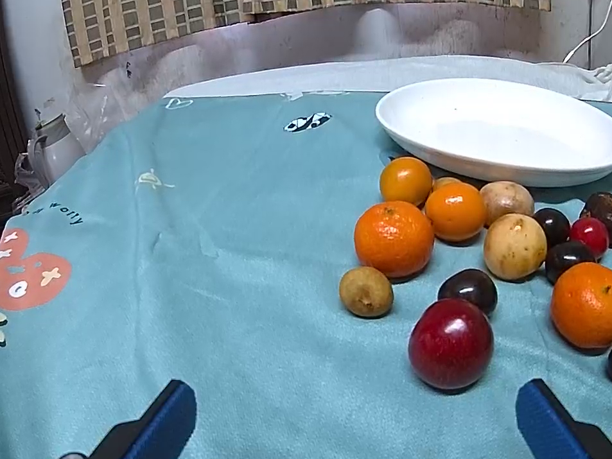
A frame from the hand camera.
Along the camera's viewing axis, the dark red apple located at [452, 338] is 6 inches out.
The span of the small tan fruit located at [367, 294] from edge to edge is 1 inch.
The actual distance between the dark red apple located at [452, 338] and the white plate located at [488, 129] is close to 12 inches.
